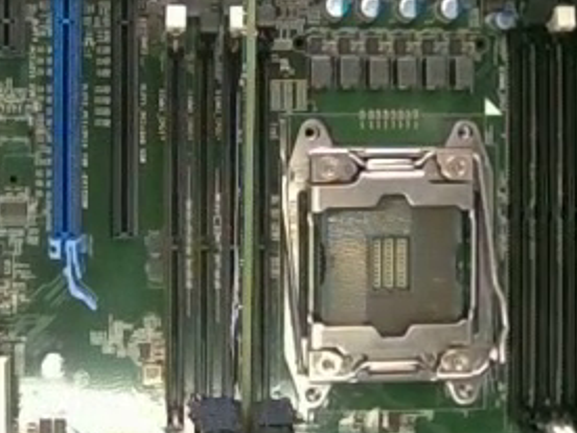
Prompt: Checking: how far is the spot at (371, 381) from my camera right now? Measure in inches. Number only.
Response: 12.2

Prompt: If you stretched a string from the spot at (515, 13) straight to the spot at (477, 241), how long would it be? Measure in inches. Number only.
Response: 3.3

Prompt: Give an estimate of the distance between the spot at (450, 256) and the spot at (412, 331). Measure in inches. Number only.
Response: 1.2

